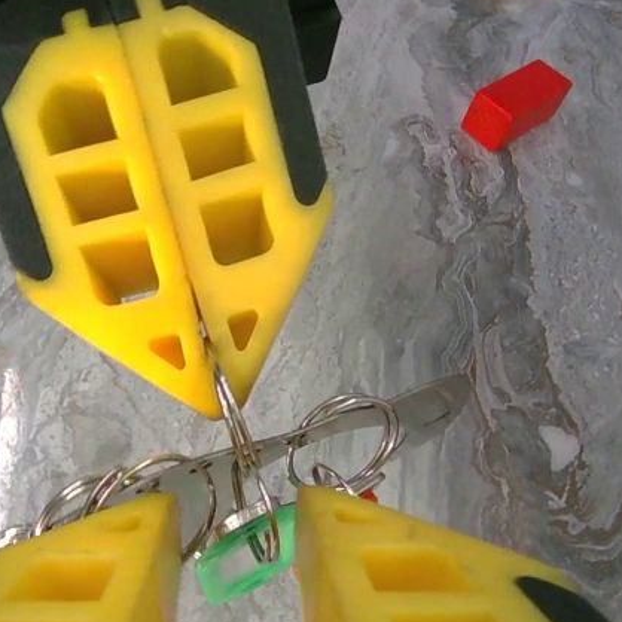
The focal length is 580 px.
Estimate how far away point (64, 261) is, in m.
0.088
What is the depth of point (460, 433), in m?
0.278
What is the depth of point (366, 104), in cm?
39.2
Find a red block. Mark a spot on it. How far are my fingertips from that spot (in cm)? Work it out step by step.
Where the fingertips would meet: pixel (239, 518), depth ~ 9.3 cm
Red block: pixel (523, 100), depth ~ 35.5 cm
Ahead = object depth - fingertip depth = 35.5 - 9.3 = 26.2 cm
Right of the fingertips ~ 17.8 cm
Down from the fingertips ~ -15.7 cm
Distance = sqrt(ahead**2 + right**2 + down**2) = sqrt(26.2**2 + 17.8**2 + (-15.7)**2) = 35.4 cm
